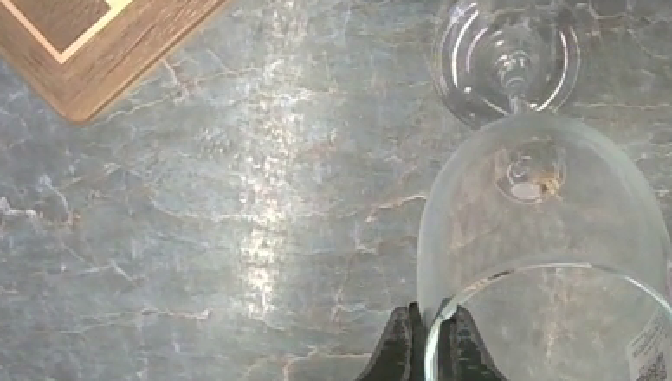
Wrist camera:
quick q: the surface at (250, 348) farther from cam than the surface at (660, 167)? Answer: yep
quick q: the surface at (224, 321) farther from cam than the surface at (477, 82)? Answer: yep
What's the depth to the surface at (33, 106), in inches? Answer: about 14.8 inches
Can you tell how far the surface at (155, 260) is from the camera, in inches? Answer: about 15.5 inches
